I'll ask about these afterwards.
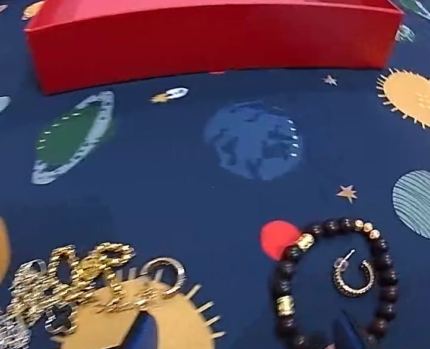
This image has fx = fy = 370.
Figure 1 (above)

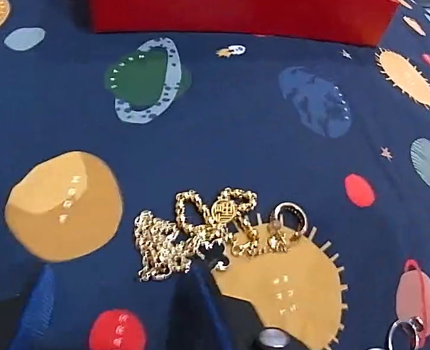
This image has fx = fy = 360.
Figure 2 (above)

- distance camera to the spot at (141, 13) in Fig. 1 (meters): 0.188
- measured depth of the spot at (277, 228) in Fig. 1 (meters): 0.157
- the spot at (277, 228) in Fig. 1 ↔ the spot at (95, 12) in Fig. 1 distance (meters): 0.262
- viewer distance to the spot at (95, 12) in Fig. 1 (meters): 0.298
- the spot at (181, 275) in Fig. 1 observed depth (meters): 0.141
